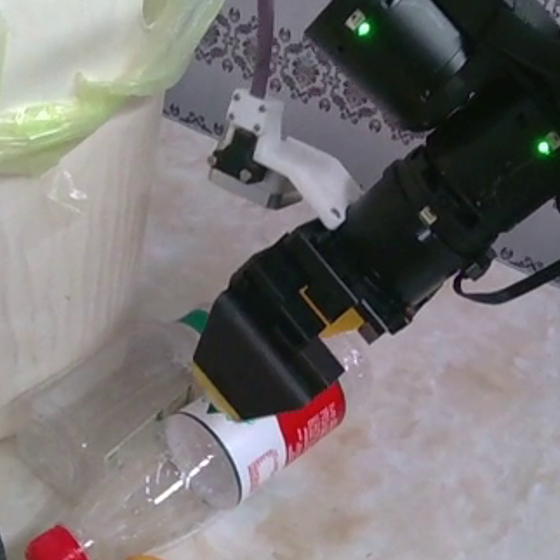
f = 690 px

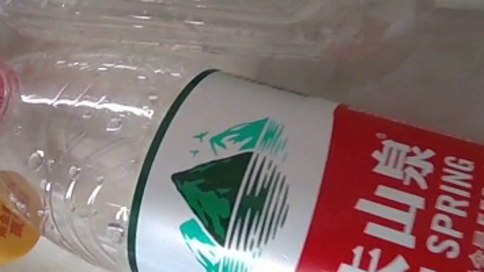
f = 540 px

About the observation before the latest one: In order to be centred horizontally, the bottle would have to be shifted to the right.
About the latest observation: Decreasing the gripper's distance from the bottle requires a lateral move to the right.
